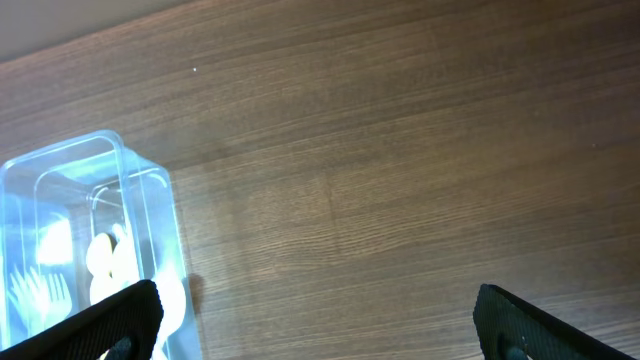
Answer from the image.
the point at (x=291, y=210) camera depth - 368 millimetres
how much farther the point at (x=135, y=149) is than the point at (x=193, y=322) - 53 millimetres
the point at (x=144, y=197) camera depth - 389 millimetres
